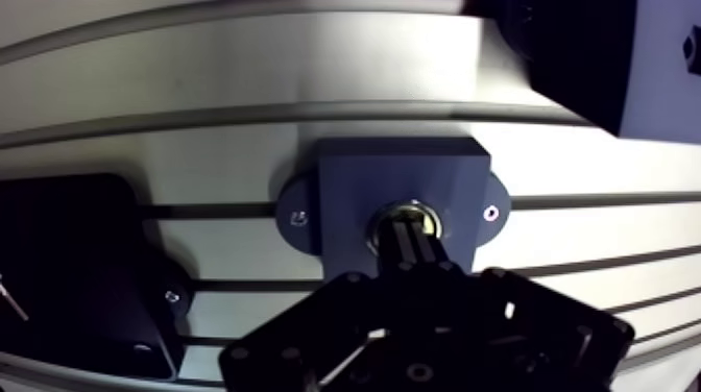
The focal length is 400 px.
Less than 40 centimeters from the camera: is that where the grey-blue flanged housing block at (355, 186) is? Yes
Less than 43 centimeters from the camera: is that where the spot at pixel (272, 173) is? Yes
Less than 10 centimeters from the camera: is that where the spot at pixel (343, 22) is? No
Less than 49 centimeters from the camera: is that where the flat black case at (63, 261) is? Yes
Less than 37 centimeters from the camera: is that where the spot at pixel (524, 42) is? Yes
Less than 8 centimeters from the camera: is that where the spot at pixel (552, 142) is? No
